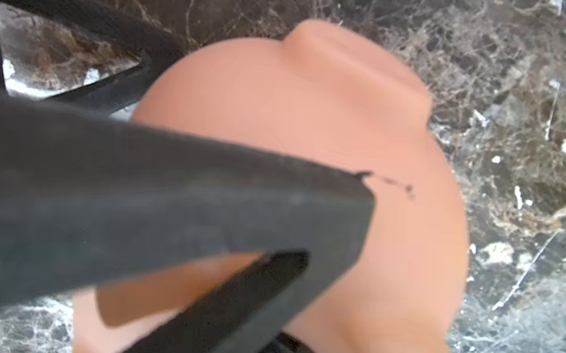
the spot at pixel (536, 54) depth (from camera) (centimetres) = 17.2
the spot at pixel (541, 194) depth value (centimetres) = 19.2
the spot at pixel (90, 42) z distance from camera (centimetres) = 15.2
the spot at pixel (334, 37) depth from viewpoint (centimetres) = 9.1
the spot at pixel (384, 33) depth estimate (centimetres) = 16.3
